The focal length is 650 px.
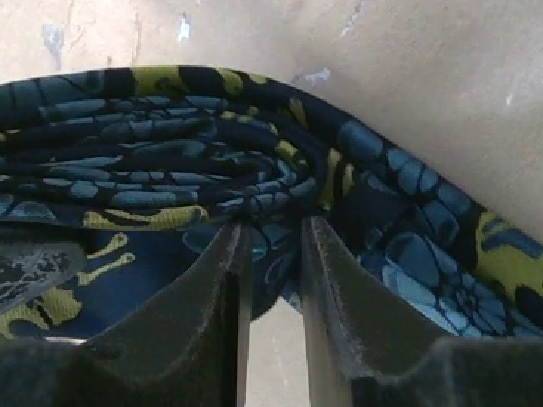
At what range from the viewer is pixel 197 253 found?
0.14m

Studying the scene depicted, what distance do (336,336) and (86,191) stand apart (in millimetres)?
70

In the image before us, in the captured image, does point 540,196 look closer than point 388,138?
Yes

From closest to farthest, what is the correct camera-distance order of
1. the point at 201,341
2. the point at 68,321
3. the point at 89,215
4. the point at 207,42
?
the point at 201,341 → the point at 89,215 → the point at 68,321 → the point at 207,42

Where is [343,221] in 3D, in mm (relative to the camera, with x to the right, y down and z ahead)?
(17, 4, 155)

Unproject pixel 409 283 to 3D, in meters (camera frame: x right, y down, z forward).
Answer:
(0.032, 0.018, 0.148)

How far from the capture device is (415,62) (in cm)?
14.2

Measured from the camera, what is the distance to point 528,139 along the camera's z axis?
130 millimetres

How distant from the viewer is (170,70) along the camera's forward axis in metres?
0.15

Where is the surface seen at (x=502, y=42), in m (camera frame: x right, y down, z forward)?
(0.047, -0.033, 0.127)

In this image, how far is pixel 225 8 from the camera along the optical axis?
0.18 m

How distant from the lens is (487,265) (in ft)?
0.46

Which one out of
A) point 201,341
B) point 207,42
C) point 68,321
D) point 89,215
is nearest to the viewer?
point 201,341

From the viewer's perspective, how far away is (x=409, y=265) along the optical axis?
148 mm

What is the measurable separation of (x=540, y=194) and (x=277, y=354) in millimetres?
110

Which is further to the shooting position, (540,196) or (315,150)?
(315,150)

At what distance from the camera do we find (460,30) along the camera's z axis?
0.13 m

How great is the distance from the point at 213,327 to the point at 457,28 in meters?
0.09

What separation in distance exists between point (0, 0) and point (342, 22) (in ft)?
0.62

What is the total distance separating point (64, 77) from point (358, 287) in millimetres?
88

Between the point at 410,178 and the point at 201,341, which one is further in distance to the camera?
the point at 410,178

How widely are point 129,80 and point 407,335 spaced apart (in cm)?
9.8

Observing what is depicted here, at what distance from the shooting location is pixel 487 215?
140mm
